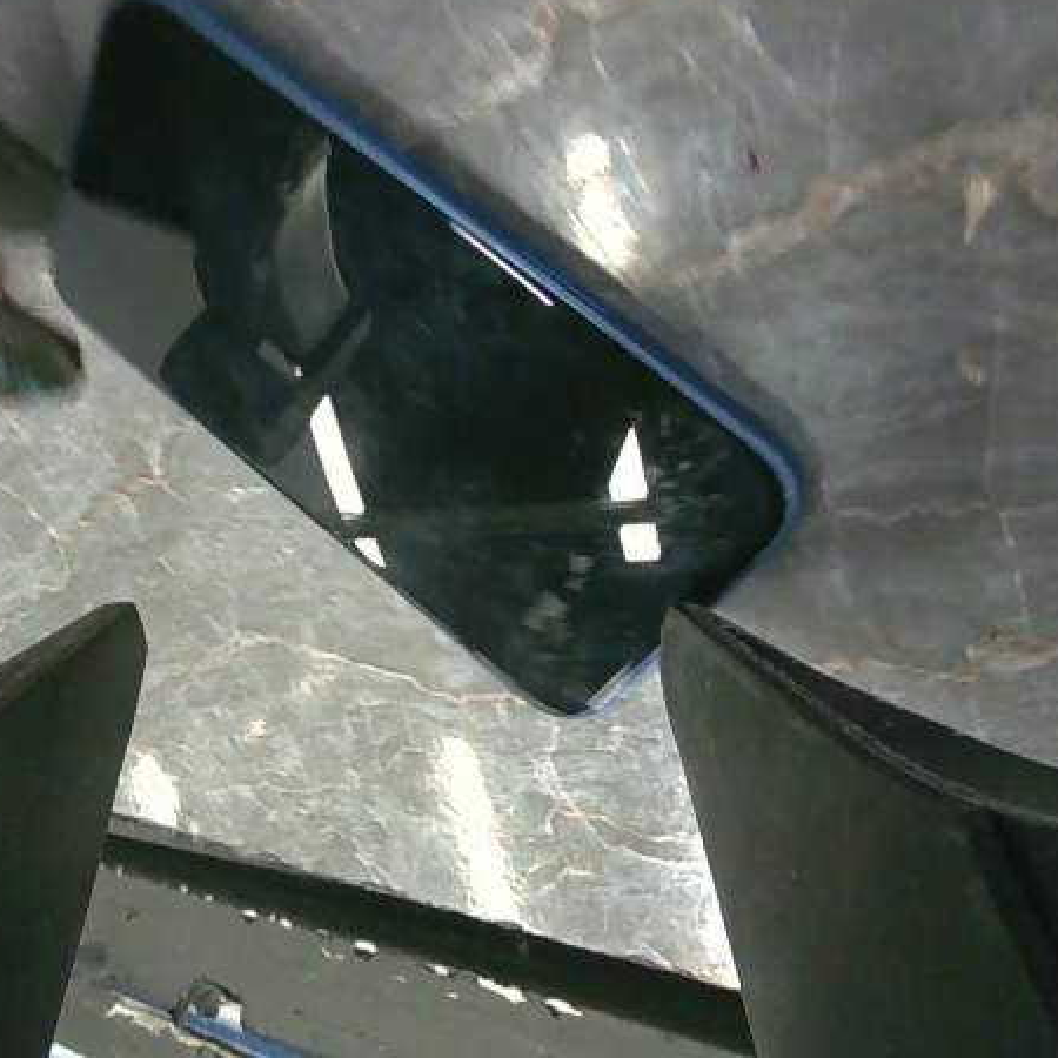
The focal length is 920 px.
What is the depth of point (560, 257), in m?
0.147
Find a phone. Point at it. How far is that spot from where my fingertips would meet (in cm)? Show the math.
Where the fingertips would meet: at (399, 624), depth ≈ 14.9 cm
Phone: at (412, 358), depth ≈ 16.4 cm
Ahead = object depth − fingertip depth = 16.4 − 14.9 = 1.5 cm
Right of the fingertips ≈ 0.2 cm
Down from the fingertips ≈ -4.5 cm
Total distance = √(ahead² + right² + down²) = √(1.5² + 0.2² + (-4.5)²) = 4.7 cm
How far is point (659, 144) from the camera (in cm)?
13.3
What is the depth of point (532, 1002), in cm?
22.2
